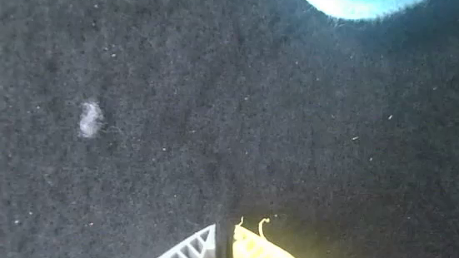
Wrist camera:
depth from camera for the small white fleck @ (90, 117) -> It's 15.2 cm away.
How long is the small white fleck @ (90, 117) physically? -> I'd guess 1.5 cm.
